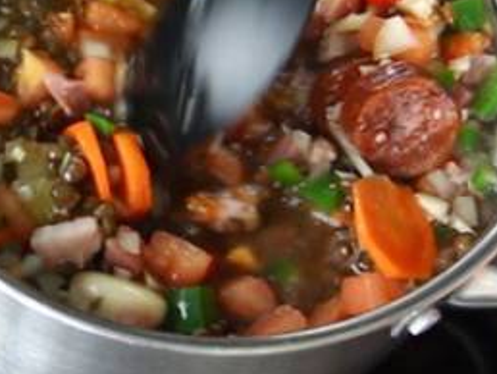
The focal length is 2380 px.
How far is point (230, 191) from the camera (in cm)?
74.0
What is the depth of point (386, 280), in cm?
72.5
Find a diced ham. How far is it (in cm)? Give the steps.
Position in the image: (226, 209)
Edge pixels: (187, 211), (259, 207)
Size in the image = sqrt((259 - 187)^2 + (211 - 207)^2) = 72 px
Actual size ≈ 2.2 cm
Depth = focal length * actual size / size in the image = 2380 * 2.2 / 72 = 72.7 cm
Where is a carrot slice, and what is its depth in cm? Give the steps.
Position in the image: (393, 228)
Edge pixels: (365, 178), (420, 278)
Size in the image = sqrt((420 - 365)^2 + (278 - 178)^2) = 114 px
Actual size ≈ 3.5 cm
Depth = focal length * actual size / size in the image = 2380 * 3.5 / 114 = 73.1 cm
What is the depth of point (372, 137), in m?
0.75
